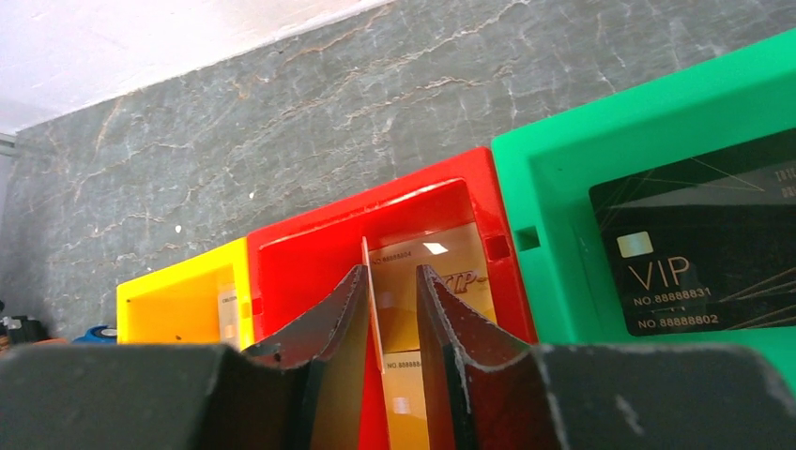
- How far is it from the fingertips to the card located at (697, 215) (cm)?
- 11.7 centimeters
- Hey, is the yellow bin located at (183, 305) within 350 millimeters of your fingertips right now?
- Yes
